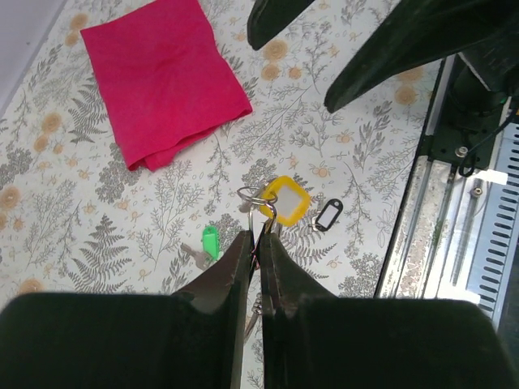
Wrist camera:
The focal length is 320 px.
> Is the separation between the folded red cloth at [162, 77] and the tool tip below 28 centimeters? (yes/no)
No.
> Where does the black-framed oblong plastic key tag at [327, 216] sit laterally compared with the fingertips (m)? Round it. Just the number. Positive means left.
-0.09
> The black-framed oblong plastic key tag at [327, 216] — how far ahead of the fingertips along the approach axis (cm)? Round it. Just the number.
17
